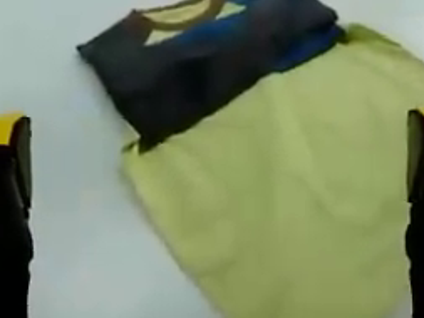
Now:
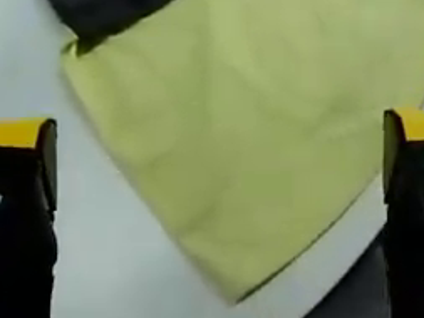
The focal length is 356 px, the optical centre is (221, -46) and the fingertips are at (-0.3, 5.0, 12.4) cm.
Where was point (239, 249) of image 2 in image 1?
out of view
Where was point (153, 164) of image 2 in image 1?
[219, 268]
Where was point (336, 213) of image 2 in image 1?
[386, 309]
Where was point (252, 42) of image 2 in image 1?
[313, 144]
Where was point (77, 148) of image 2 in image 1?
[142, 248]
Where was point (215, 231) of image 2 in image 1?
out of view
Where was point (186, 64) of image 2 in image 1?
[248, 167]
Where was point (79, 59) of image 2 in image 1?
[141, 158]
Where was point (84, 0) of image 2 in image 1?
[141, 89]
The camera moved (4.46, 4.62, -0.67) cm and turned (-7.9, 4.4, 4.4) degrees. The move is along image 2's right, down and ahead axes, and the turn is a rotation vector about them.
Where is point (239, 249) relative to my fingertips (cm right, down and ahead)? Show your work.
In image 1: out of view, so can't triangulate
Estimated depth ≈ 15.2 cm
Right of the camera ≈ 1.0 cm
Down from the camera ≈ 17.0 cm
Offset = (right, down, depth) - fingertips = (1.0, 17.0, 15.2) - (-0.3, 5.0, 12.4) = (1.3, 12.0, 2.8) cm
Between the fingers? no
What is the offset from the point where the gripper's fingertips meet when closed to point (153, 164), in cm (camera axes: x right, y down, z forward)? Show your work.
In image 1: (219, 268)
Lens distortion: too large to triangulate
Estimated depth ≈ 20.2 cm
Right of the camera ≈ -4.5 cm
Down from the camera ≈ 13.9 cm
Offset = (right, down, depth) - fingertips = (-4.5, 13.9, 20.2) - (-0.3, 5.0, 12.4) = (-4.2, 8.9, 7.8) cm
Between the fingers? no
